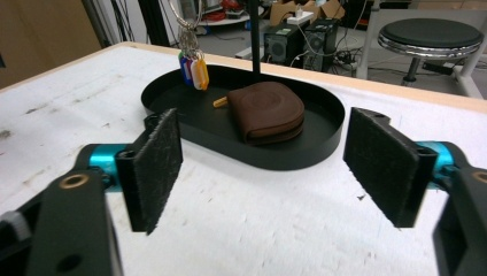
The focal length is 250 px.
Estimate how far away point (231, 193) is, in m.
0.251
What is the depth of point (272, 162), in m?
0.261
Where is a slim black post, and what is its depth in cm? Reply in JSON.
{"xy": [156, 30], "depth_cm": 140.2}
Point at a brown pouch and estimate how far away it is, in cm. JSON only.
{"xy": [265, 106], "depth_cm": 31.5}
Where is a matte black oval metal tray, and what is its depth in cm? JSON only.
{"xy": [207, 123], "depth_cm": 34.8}
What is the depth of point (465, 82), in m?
1.387
